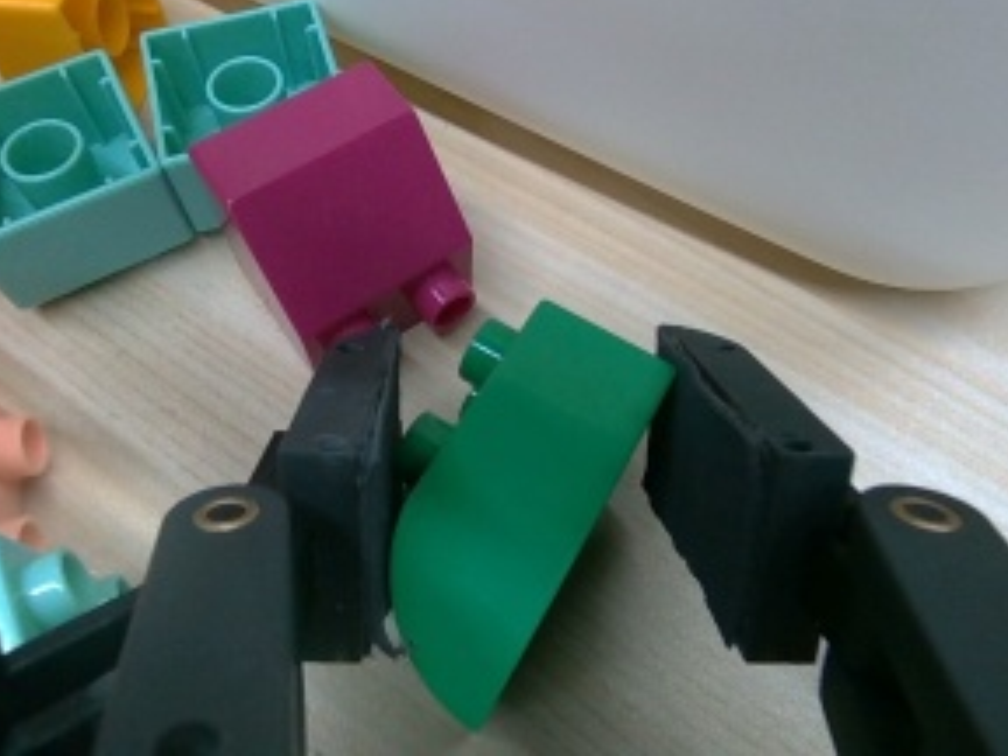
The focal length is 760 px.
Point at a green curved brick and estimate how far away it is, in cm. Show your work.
Position in the image: (516, 509)
Opposite edges: (409, 648), (587, 323)
Span in the image = √((587 - 409)² + (648 - 323)²) = 371 px
Physical span ≈ 4.0 cm
Distance from the camera = focal length · physical span / span in the image = 760 · 4.0 / 371 = 8.2 cm
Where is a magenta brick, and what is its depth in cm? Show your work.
Position in the image: (334, 215)
Opposite edges: (285, 99), (397, 325)
Span in the image = √((397 - 285)² + (325 - 99)²) = 252 px
Physical span ≈ 3.9 cm
Distance from the camera = focal length · physical span / span in the image = 760 · 3.9 / 252 = 11.8 cm
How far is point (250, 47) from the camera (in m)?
0.14
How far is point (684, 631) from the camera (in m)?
0.11
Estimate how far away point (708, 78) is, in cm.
10.9
